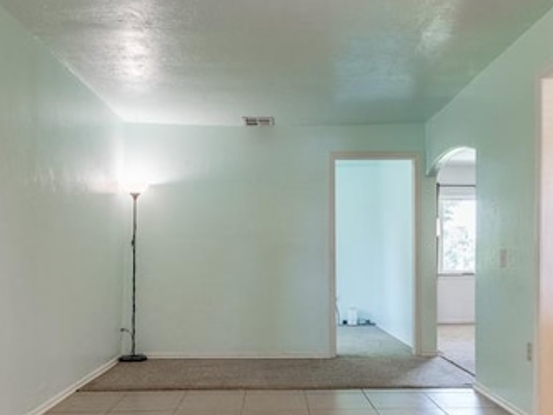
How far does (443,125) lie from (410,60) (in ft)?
4.65

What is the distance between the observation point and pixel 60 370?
4.15 m

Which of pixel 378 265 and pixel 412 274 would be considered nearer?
pixel 412 274

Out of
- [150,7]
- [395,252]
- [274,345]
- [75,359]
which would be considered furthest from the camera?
[395,252]

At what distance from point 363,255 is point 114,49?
18.5 ft

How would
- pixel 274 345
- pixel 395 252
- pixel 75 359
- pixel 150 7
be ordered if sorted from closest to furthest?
pixel 150 7, pixel 75 359, pixel 274 345, pixel 395 252

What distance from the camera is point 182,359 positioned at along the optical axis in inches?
227

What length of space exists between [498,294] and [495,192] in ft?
2.30

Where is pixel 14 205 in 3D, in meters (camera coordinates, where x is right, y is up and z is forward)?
(-1.45, -0.01, 3.49)

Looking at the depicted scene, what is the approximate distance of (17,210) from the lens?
3.53 metres

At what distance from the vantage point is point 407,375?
467 cm

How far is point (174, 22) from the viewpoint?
349cm

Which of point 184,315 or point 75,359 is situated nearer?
point 75,359

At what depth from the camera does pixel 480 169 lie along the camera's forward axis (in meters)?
4.14

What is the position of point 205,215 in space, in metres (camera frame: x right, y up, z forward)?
(-0.69, -0.10, 6.04)

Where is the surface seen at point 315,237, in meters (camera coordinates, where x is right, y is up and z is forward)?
(0.42, -0.32, 5.92)

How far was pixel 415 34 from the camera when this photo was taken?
3.46m

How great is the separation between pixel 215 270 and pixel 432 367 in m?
2.38

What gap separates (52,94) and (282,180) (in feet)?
8.06

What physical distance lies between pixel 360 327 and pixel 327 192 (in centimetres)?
316

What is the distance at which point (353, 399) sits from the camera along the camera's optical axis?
156 inches

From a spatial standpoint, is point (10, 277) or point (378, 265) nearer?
point (10, 277)

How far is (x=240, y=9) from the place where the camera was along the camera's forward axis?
10.7 feet
